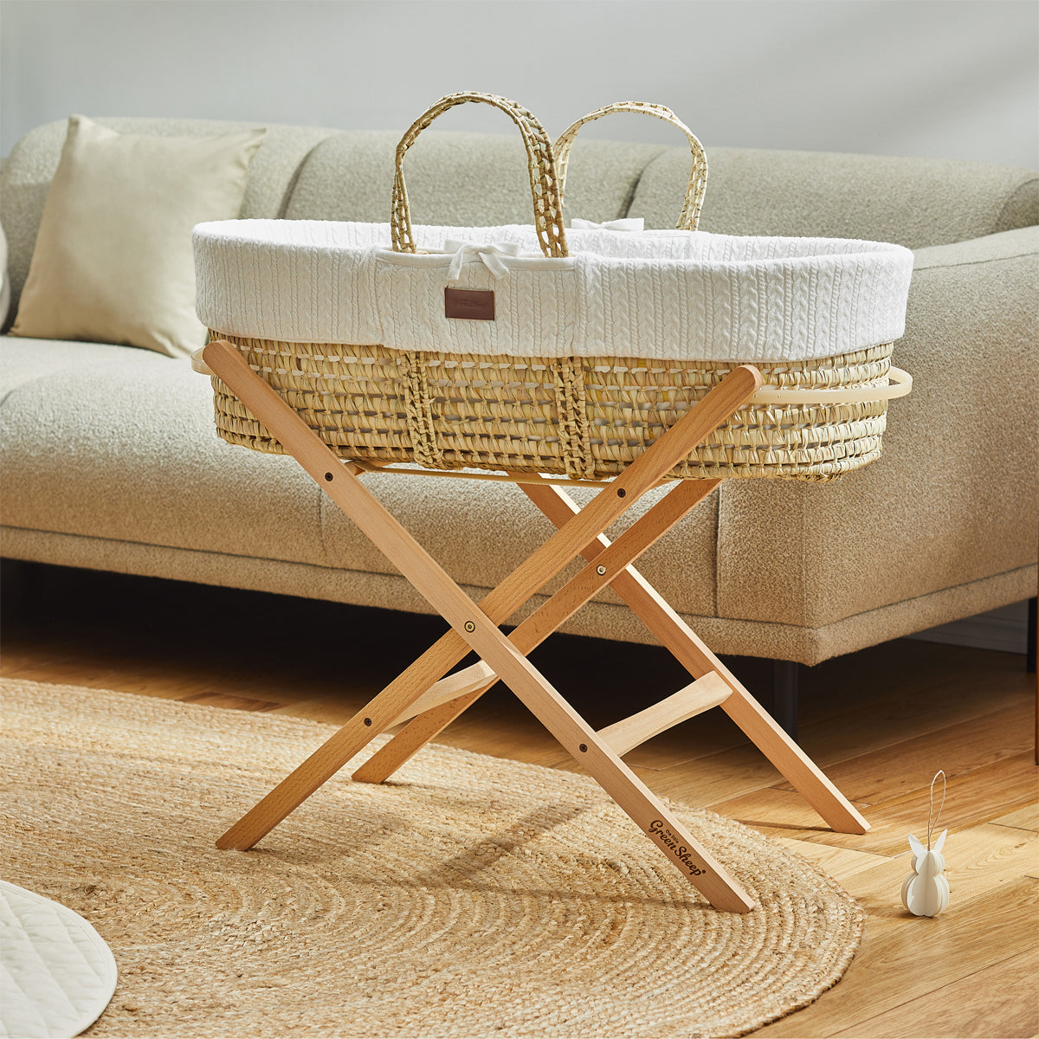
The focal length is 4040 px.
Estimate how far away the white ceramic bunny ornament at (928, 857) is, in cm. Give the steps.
Opposite edges: (936, 773), (935, 915)
True size: about 14.8 cm
Size in the image = sqrt((936 - 935)^2 + (915 - 773)^2) = 142 px
Depth = focal length * true size / size in the image = 4040 * 14.8 / 142 = 421.1 cm
